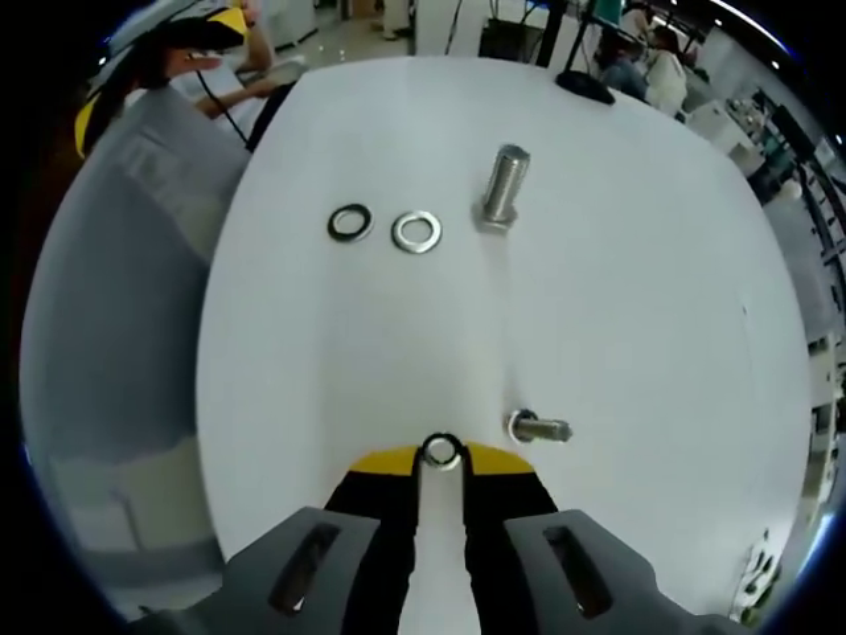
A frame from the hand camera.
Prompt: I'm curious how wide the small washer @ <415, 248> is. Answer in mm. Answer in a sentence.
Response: The width of the small washer @ <415, 248> is 33 mm.

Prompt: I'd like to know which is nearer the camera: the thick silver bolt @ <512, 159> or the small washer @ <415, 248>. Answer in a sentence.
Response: The thick silver bolt @ <512, 159> and the small washer @ <415, 248> differ in depth, and the closer of them is the thick silver bolt.

